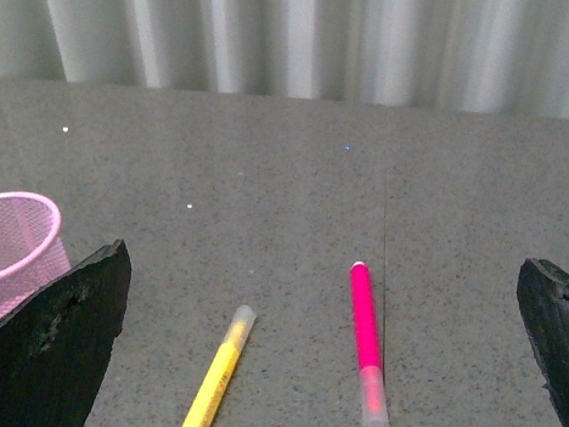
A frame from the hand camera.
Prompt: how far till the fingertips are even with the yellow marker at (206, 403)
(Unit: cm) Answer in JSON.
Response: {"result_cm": 10.6}

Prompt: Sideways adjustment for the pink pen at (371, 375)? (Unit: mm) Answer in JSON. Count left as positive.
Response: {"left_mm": -48}

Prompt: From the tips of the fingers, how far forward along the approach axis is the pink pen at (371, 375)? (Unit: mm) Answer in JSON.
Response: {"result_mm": 129}

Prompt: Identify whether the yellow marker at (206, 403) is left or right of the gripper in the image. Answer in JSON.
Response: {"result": "left"}

